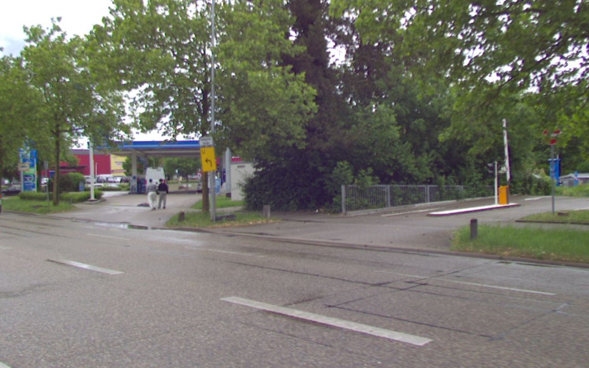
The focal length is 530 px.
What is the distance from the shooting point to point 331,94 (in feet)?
85.9

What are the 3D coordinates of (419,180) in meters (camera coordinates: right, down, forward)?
(6.17, -0.17, 26.45)

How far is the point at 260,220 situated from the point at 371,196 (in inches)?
236

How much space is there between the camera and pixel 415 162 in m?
26.2

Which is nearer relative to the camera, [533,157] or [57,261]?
[57,261]

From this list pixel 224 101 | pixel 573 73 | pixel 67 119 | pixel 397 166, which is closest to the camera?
pixel 573 73

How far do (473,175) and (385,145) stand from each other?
7.34 metres

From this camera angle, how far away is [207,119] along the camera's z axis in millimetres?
21676

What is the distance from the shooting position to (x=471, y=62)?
1309 centimetres

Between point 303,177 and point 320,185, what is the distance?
0.85 meters

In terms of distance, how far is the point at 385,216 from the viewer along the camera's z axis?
22.6 meters

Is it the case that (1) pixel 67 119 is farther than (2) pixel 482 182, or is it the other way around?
(1) pixel 67 119

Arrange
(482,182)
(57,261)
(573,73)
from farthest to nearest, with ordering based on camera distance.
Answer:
(482,182)
(573,73)
(57,261)

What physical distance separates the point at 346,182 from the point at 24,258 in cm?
1422

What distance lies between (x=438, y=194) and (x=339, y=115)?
6.34 meters

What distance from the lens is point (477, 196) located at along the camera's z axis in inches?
1159

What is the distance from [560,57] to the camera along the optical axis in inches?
555

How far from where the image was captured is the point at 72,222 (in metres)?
26.4

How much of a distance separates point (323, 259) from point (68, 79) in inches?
926

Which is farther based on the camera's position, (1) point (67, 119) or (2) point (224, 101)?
(1) point (67, 119)

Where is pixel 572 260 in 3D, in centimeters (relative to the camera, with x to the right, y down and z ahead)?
(550, 148, 1069)

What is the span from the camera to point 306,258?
38.2 ft

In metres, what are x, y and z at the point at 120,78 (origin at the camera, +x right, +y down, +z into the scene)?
(-6.39, -3.76, 19.45)
